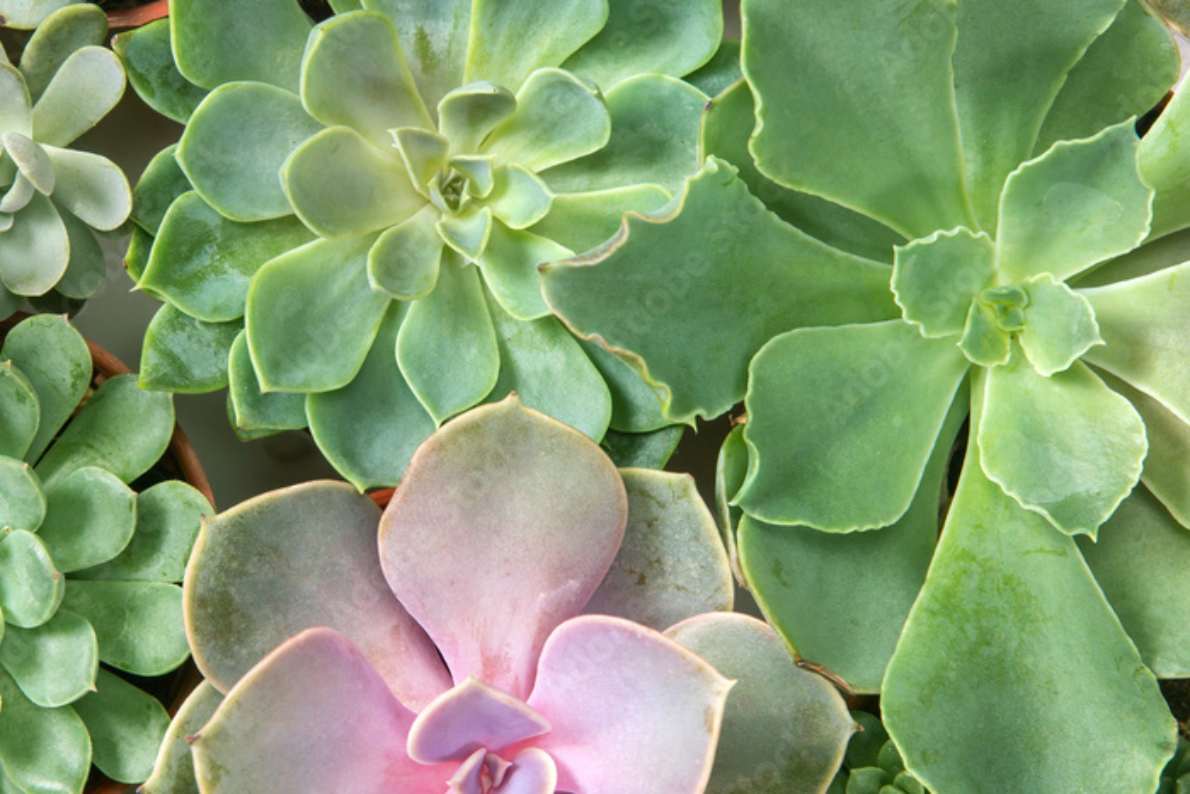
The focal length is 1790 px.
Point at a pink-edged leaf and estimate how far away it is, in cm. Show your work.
Position in the image: (503, 539)
Edge pixels: (458, 682), (540, 416)
Span in the image = sqrt((540 - 458)^2 + (682 - 416)^2) = 278 px
Physical span: about 4.4 cm
Depth = focal length * physical span / span in the image = 1790 * 4.4 / 278 = 28.3 cm
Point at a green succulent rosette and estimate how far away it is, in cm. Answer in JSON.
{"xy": [412, 164], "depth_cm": 30.2}
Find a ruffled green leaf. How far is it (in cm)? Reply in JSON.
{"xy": [1025, 684], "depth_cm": 28.1}
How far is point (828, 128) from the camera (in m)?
0.285
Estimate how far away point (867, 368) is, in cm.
28.7
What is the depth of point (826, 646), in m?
0.284
